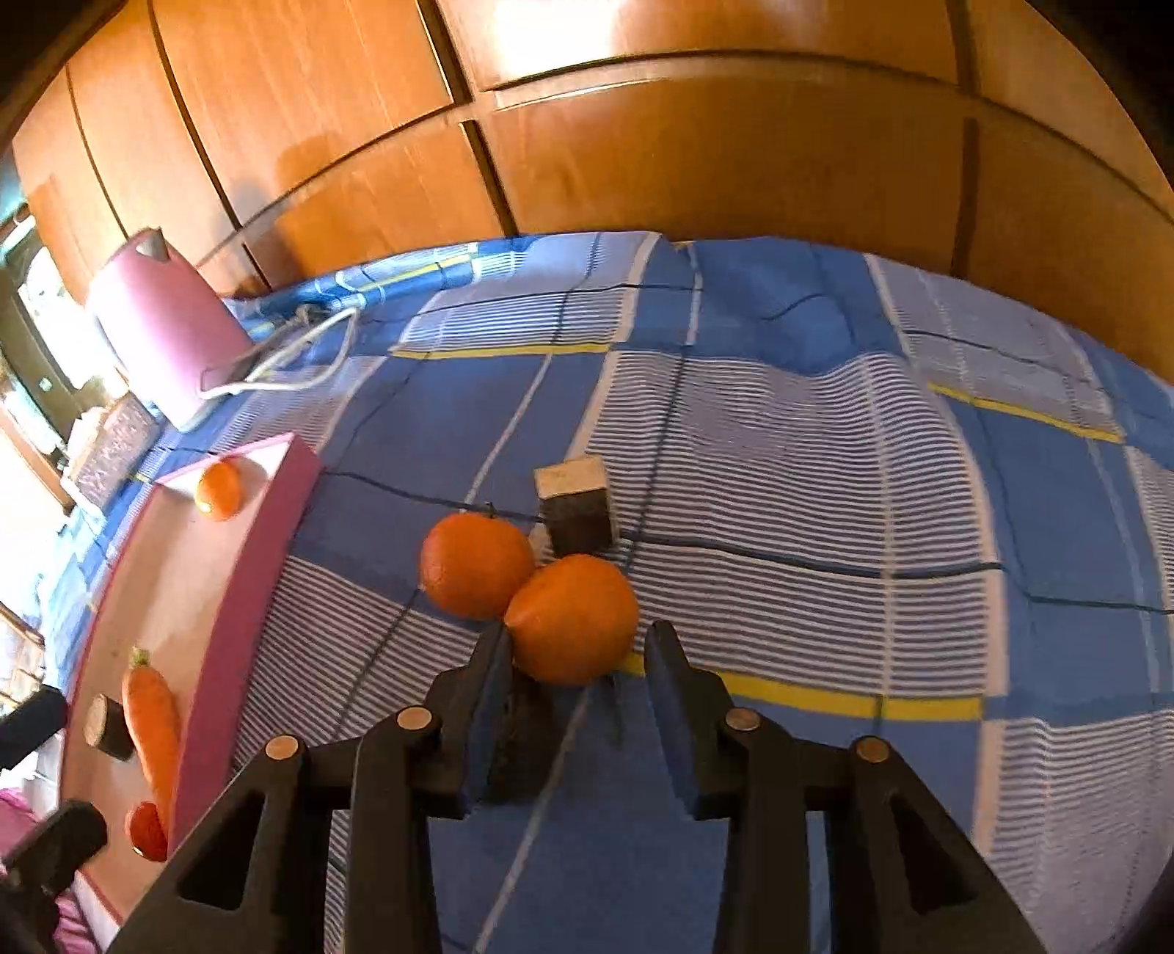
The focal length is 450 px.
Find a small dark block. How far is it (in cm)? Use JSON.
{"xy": [577, 503], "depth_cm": 14.8}
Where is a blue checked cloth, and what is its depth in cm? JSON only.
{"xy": [843, 456], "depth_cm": 16.2}
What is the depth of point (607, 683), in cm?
13.6
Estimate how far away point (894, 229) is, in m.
0.231
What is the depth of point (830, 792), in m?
0.061
